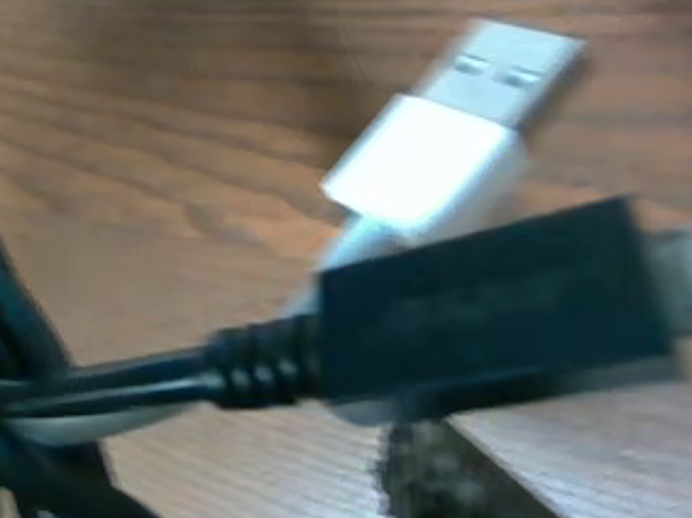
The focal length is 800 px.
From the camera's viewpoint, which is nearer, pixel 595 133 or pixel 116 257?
pixel 595 133

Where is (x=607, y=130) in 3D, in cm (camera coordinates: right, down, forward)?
(7.0, -3.6, 23.8)

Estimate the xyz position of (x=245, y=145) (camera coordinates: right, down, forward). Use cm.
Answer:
(-3.7, -4.2, 29.0)

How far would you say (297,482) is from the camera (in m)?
0.269

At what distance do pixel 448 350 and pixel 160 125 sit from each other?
0.248 meters

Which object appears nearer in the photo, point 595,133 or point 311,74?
point 595,133

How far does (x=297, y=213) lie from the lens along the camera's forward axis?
0.278m

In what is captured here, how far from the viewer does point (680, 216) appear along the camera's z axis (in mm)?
228

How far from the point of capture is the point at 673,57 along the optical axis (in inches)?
9.13

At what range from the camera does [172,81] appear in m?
0.309

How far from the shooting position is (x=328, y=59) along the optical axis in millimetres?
278

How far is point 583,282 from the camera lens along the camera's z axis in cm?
8.2

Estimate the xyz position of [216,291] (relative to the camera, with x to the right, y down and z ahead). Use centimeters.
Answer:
(-4.8, 1.2, 29.1)

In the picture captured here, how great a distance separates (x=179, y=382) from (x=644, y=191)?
17.4 cm

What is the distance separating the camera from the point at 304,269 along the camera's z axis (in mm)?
275

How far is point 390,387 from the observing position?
86mm

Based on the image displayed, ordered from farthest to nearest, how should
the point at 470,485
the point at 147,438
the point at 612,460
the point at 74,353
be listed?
the point at 74,353, the point at 147,438, the point at 612,460, the point at 470,485

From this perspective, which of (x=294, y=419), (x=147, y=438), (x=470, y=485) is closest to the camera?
(x=470, y=485)

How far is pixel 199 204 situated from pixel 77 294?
0.235ft

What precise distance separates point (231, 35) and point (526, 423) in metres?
0.171

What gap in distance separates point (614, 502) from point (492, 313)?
0.540ft

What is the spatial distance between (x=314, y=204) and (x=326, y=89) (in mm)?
40

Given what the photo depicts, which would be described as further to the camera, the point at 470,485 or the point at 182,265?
the point at 182,265
